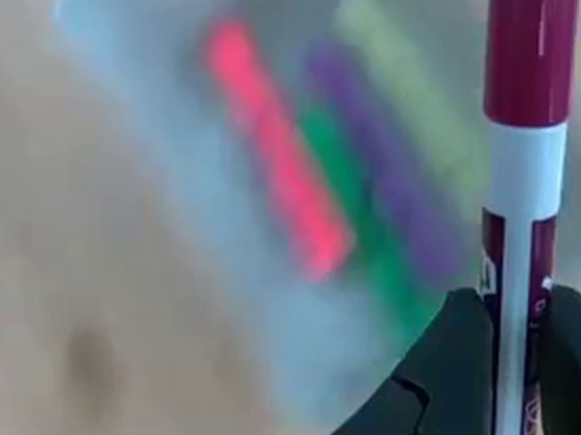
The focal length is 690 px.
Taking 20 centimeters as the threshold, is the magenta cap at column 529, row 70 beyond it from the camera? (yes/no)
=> No.
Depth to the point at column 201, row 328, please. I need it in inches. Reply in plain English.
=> The point at column 201, row 328 lies at roughly 12.2 inches from the camera.
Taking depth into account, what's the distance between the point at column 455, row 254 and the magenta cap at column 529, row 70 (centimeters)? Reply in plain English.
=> The straight-line distance between the point at column 455, row 254 and the magenta cap at column 529, row 70 is 22.0 centimeters.
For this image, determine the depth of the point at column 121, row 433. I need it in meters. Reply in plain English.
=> Seen from the camera, the point at column 121, row 433 lies at a depth of 0.305 meters.
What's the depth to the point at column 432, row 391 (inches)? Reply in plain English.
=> Looking through the camera, the point at column 432, row 391 is about 2.7 inches away.
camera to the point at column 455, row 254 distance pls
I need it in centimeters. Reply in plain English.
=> The distance from the camera to the point at column 455, row 254 is 29.3 centimeters.
